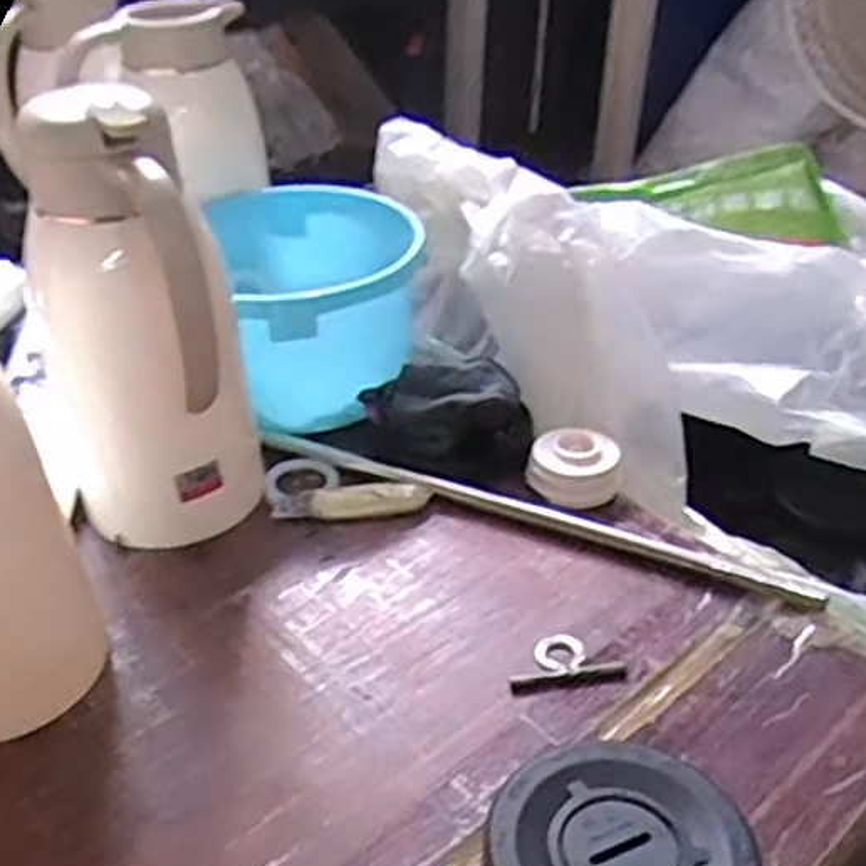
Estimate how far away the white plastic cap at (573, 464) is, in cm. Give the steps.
Endpoints: (525, 469), (621, 469)
True size ~ 7.0 cm
Size in the image = 621 - 525 = 96 px
Focal length ~ 980 px
Distance from the camera = focal length * true size / size in the image = 980 * 7.0 / 96 = 71.5 cm
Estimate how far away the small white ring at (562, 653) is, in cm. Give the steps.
Endpoints: (533, 653), (586, 653)
True size ~ 3.3 cm
Size in the image = 586 - 533 = 53 px
Distance from the camera = focal length * true size / size in the image = 980 * 3.3 / 53 = 61.0 cm
